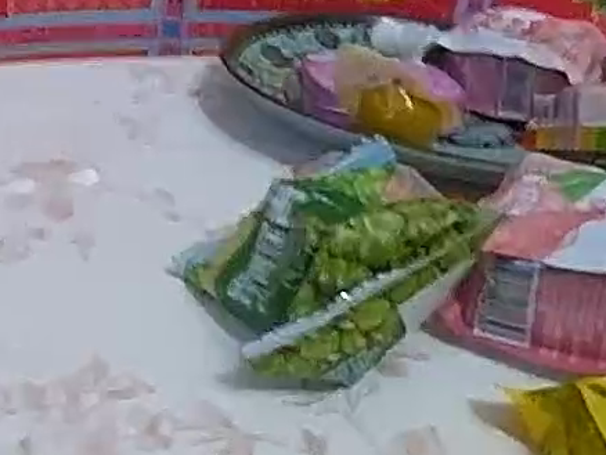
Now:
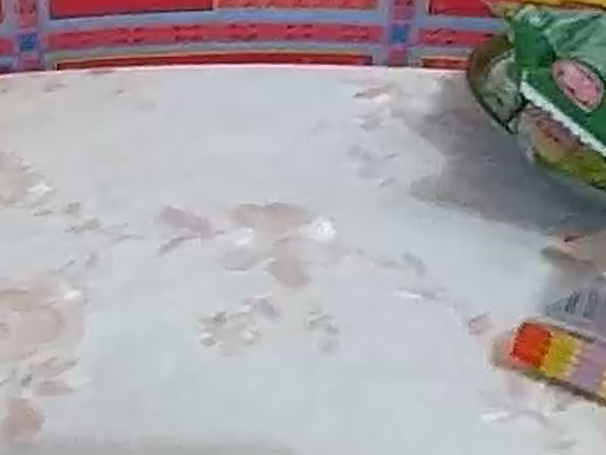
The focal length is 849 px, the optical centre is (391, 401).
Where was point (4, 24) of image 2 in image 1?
out of view
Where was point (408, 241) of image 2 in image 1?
[162, 179]
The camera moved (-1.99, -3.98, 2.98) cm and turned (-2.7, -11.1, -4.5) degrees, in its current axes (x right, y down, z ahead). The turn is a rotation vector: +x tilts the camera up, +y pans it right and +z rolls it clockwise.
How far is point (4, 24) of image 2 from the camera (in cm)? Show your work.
Match in image 1: out of view, so can't triangulate
Estimated depth ≈ 27.8 cm
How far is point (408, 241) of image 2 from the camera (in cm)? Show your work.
Match in image 1: (162, 179)
Lens distortion: too large to triangulate
Estimated depth ≈ 21.5 cm
